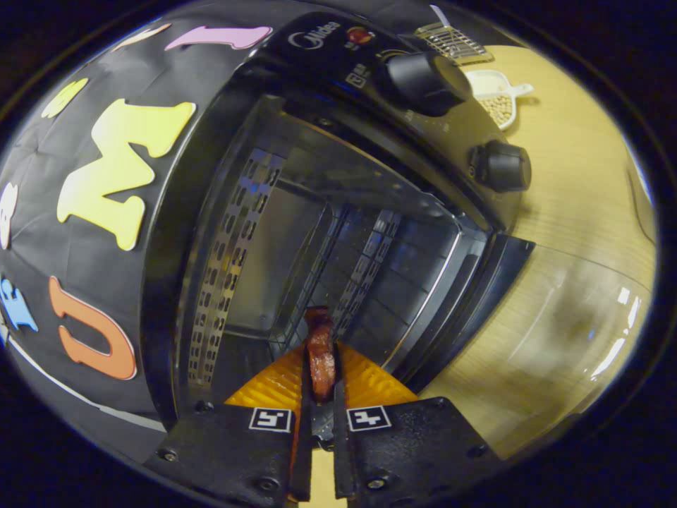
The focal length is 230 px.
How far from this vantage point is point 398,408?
62 mm

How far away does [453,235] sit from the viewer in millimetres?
143

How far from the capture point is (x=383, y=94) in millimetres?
59

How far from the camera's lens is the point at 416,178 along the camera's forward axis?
0.312ft

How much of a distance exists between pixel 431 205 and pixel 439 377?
0.151 meters

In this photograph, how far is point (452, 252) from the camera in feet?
0.462

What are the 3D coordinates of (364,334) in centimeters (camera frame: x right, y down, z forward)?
(2.3, 7.9, 18.4)

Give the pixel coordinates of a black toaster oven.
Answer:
(316, 85)

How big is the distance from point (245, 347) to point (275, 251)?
16.1 centimetres

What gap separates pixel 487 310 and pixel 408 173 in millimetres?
112

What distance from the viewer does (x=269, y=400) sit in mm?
71

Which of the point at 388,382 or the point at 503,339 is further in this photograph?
the point at 503,339

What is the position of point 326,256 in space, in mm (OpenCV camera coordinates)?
(-13, 3, 265)

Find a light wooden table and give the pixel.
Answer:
(577,204)

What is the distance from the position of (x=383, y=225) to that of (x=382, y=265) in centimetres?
4.1

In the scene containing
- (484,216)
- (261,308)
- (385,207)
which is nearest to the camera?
(484,216)

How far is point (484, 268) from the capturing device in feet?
0.424

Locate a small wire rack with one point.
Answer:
(453, 39)

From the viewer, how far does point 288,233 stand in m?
0.294

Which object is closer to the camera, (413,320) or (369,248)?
(413,320)
